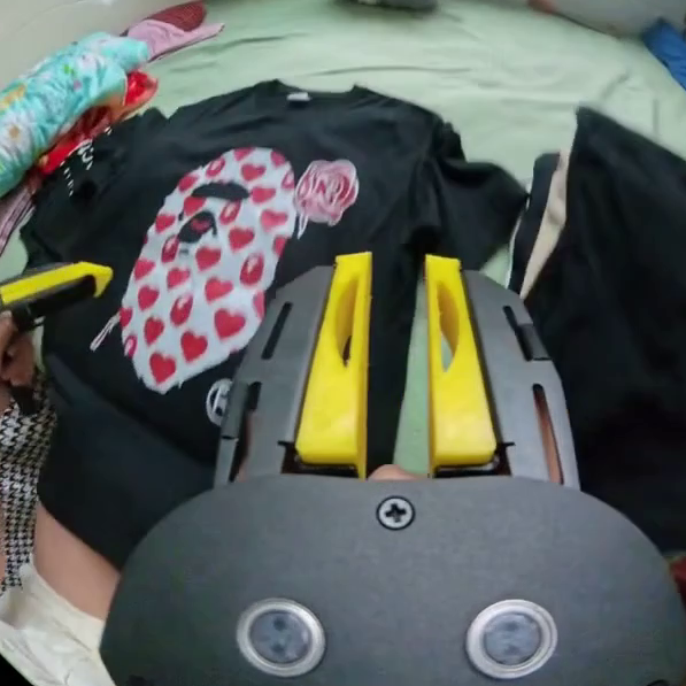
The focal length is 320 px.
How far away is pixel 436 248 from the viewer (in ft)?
1.127

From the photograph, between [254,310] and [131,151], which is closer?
[254,310]

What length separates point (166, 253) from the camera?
41.8 centimetres

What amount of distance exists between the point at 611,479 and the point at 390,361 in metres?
0.225

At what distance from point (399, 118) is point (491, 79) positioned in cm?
29.7

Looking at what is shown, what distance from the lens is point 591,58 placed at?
49.1 centimetres

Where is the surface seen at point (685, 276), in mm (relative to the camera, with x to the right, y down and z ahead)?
(233, -30, 134)

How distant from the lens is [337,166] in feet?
1.371

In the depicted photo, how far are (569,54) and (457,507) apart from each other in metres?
1.130

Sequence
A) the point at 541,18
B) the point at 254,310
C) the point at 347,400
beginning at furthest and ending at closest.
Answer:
the point at 541,18 > the point at 254,310 > the point at 347,400

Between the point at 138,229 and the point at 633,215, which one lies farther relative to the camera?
the point at 138,229

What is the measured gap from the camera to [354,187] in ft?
1.319

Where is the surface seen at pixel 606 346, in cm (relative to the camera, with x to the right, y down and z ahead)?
(15.1, 1.0, 14.8)

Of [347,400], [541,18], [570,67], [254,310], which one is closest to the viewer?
[347,400]

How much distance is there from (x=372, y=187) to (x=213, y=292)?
0.250m

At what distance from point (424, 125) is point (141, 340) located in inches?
20.39

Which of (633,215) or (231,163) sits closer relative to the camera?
(633,215)

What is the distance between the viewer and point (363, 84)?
495mm

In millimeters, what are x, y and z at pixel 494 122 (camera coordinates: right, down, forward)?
(252, -371, 415)

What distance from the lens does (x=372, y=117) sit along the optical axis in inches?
17.18

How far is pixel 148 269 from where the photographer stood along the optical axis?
1.368 ft

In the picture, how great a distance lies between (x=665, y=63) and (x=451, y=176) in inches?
50.77

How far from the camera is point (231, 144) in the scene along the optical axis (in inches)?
18.12
